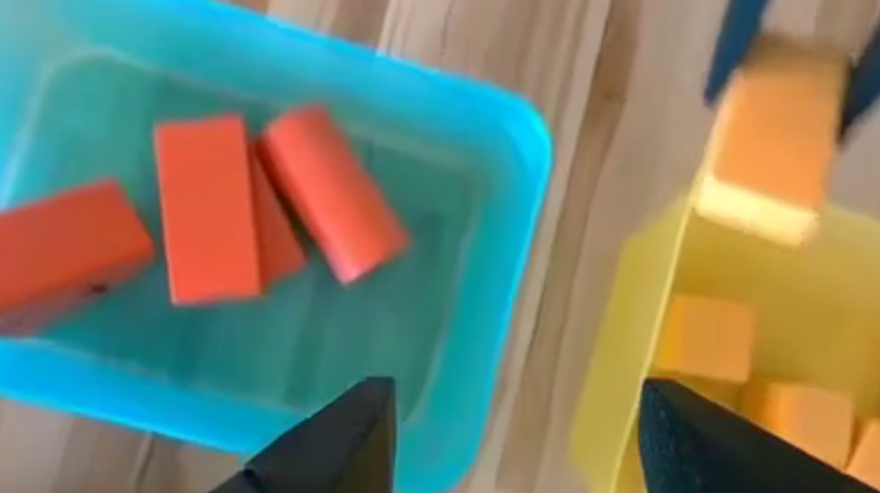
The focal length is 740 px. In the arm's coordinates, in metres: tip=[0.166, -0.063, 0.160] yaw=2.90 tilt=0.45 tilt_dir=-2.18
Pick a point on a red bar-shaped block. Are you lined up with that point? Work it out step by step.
Red bar-shaped block: pixel (206, 176)
Where the gripper would land: (411, 368)
Offset right in the image ≈ -0.073 m
Offset up in the image ≈ 0.066 m
Image right, in the arm's axes = (cos(yaw), sin(yaw)) = (cos(2.90), sin(2.90)) = (-0.971, 0.239)
Image up, in the arm's axes = (-sin(yaw), cos(yaw)) = (-0.239, -0.971)
Move = offset right × image right + offset up × image up = -0.073 × (-0.971, 0.239) + 0.066 × (-0.239, -0.971) = (0.055, -0.082) m
Target = tip + move = (0.166, -0.063) + (0.055, -0.082) = (0.221, -0.145) m
Length of the move = √(0.055² + (-0.082)²) = 0.099 m
Lined up (within 0.02 m)? 0.099 ≥ 0.02, so no
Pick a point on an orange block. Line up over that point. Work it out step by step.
Orange block: pixel (17, 265)
Where the gripper would land: (411, 368)
Offset right in the image ≈ -0.124 m
Offset up in the image ≈ 0.034 m
Image right, in the arm's axes = (cos(yaw), sin(yaw)) = (cos(2.90), sin(2.90)) = (-0.971, 0.239)
Image up, in the arm's axes = (-sin(yaw), cos(yaw)) = (-0.239, -0.971)
Move = offset right × image right + offset up × image up = -0.124 × (-0.971, 0.239) + 0.034 × (-0.239, -0.971) = (0.112, -0.063) m
Target = tip + move = (0.166, -0.063) + (0.112, -0.063) = (0.278, -0.126) m
Length of the move = √(0.112² + (-0.063)²) = 0.129 m
Lined up to begin with (within 0.02 m)? 0.129 ≥ 0.02, so no
